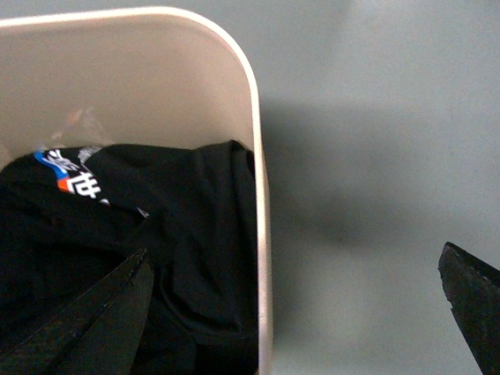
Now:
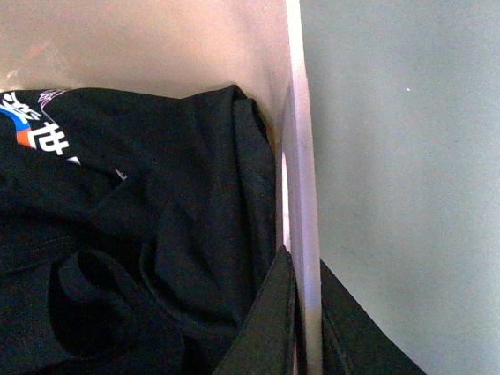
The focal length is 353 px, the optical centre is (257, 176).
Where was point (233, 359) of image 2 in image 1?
on the gripper
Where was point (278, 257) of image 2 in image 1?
on the gripper
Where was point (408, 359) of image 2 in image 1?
on the gripper
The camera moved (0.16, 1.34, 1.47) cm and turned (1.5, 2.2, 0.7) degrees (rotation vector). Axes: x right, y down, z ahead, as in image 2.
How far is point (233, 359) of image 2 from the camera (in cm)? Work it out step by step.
Match in image 1: it moves with the camera, so can't triangulate
Depth by eye ≈ 6.2 cm
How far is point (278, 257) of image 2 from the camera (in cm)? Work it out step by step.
Match in image 1: it moves with the camera, so can't triangulate
Depth by eye ≈ 9.0 cm
